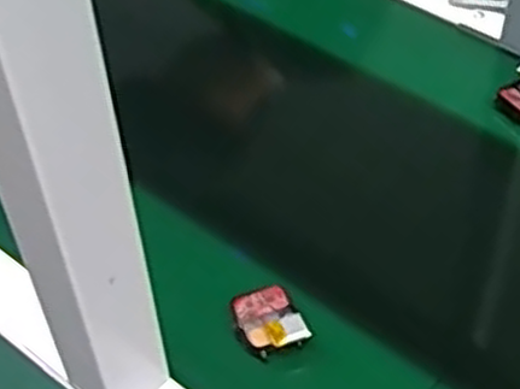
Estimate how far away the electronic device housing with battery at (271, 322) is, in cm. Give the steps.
Edge pixels: (236, 334), (298, 310)
True size ~ 3.8 cm
Apparent size = sqrt((298 - 236)**2 + (334 - 310)**2) = 66 px
Focal length ~ 860 px
Depth = focal length * true size / apparent size = 860 * 3.8 / 66 = 49.5 cm
